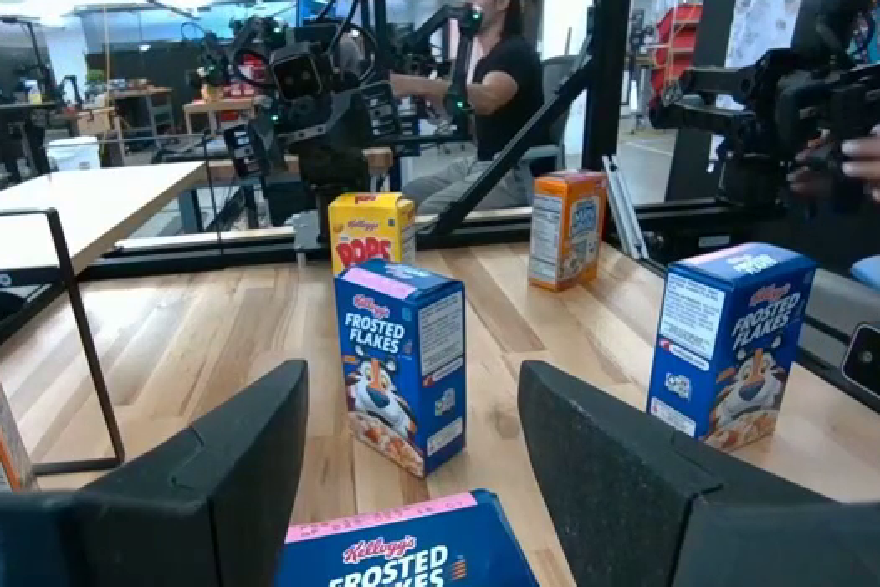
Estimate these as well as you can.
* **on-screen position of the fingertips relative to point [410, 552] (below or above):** above
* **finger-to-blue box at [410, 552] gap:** 5.3 cm
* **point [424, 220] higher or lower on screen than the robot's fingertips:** higher
